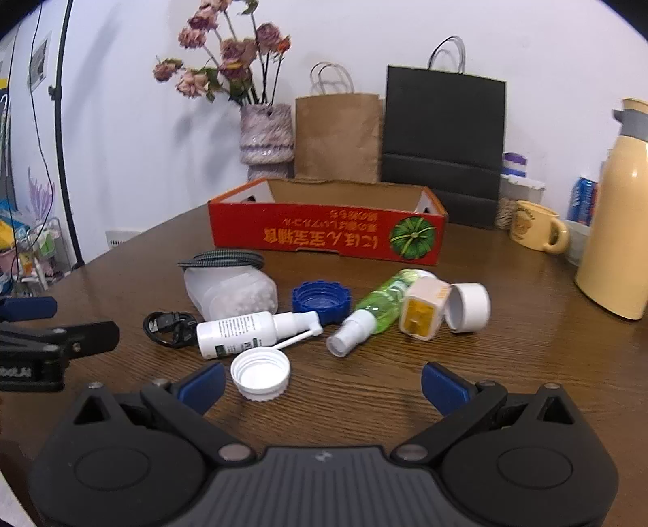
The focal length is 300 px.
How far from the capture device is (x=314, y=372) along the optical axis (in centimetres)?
21.9

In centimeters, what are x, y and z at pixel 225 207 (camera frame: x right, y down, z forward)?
(-14.2, -12.1, 39.9)

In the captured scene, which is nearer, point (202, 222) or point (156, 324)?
point (156, 324)

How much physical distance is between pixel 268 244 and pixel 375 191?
269mm

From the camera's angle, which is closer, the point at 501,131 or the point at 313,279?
the point at 313,279

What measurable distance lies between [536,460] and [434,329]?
8.08 inches

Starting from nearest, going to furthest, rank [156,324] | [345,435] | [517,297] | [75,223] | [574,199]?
[345,435] < [156,324] < [517,297] < [574,199] < [75,223]

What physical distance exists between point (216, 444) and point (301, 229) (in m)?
0.360

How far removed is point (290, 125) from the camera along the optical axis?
25.40 inches

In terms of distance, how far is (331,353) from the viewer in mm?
238

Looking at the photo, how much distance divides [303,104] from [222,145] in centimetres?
29.3

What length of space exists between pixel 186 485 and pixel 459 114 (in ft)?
2.169

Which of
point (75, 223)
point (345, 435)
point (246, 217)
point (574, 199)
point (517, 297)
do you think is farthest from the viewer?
point (75, 223)

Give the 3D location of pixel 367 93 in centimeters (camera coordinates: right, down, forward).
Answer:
(9.6, -45.1, 57.1)

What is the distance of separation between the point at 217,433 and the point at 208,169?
0.937 meters

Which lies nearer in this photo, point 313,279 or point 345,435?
point 345,435

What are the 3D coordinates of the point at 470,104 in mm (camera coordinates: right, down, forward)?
(292, -378, 465)

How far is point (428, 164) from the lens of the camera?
553mm

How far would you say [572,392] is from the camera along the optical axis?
183 millimetres

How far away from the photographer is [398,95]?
1.663 ft

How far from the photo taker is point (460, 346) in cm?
24.5

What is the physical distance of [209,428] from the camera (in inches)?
2.49

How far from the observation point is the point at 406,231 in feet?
1.214
